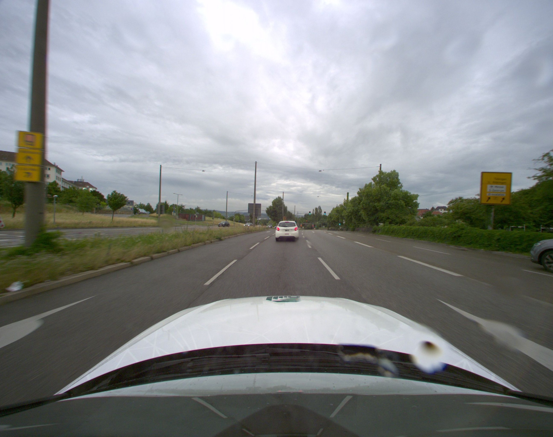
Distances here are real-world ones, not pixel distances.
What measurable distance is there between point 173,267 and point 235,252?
304 cm

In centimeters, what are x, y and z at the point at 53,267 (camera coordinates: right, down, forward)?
(-554, 121, 505)

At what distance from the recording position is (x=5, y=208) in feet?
145

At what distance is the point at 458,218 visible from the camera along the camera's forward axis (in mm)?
15911

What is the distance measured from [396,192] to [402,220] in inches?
147

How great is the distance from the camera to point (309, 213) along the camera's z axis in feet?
228

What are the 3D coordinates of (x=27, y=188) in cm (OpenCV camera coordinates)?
(-3322, -370, 2720)

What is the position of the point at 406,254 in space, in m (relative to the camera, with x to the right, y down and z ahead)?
(5.47, 1.58, 8.94)

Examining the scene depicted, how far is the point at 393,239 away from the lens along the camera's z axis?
18.0 metres

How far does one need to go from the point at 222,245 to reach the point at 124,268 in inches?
233

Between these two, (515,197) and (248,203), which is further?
(248,203)

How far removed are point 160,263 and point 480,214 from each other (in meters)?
22.5

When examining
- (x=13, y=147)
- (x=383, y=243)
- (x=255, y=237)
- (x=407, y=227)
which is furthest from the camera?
(x=407, y=227)

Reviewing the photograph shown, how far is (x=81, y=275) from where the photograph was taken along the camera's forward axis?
529 cm

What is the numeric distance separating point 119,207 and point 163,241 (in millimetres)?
39390

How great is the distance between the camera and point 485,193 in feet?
42.1

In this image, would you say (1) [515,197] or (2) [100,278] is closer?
(2) [100,278]

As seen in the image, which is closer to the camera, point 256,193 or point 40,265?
point 40,265

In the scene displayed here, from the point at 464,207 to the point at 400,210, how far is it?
527 inches

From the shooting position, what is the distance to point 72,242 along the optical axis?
6899 mm

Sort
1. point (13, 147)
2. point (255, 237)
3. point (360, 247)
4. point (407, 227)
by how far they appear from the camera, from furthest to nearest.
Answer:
point (407, 227), point (255, 237), point (360, 247), point (13, 147)

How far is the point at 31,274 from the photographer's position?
4.75 m

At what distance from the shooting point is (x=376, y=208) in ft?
105
